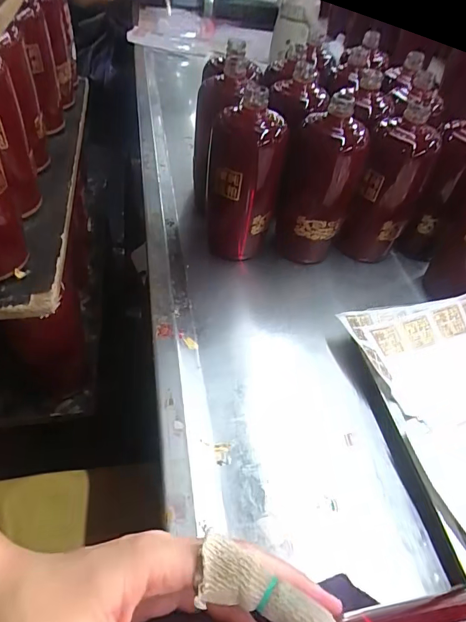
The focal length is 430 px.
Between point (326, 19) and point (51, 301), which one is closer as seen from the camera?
point (51, 301)

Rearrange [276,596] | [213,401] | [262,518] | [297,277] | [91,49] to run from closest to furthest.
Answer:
[276,596] < [262,518] < [213,401] < [297,277] < [91,49]

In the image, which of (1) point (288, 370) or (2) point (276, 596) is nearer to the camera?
(2) point (276, 596)

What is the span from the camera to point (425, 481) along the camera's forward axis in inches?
14.28

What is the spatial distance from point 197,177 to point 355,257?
10.06 inches

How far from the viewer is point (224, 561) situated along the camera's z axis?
201 millimetres

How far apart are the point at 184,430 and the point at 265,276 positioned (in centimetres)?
22.6

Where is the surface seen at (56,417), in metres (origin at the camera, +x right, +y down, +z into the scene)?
(-0.229, 0.139, 0.556)

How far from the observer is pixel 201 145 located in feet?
1.975

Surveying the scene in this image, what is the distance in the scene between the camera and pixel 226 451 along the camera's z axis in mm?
363

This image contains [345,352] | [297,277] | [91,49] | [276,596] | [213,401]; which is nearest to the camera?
[276,596]

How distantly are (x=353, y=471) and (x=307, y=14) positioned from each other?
114.7cm

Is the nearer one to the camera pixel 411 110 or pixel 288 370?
pixel 288 370

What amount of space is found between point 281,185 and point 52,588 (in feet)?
1.583

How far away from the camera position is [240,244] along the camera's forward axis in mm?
533

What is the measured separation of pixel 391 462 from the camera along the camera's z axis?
381 mm

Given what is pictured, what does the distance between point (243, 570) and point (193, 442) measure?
168 millimetres

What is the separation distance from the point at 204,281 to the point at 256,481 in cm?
24.2

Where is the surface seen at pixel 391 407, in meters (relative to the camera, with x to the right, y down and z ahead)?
(0.146, 0.089, 0.394)

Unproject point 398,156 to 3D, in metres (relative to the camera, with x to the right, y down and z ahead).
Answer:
(0.190, -0.177, 0.493)

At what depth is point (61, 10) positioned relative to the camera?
0.637 meters

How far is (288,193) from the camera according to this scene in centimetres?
55.1

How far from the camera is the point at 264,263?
0.543 m
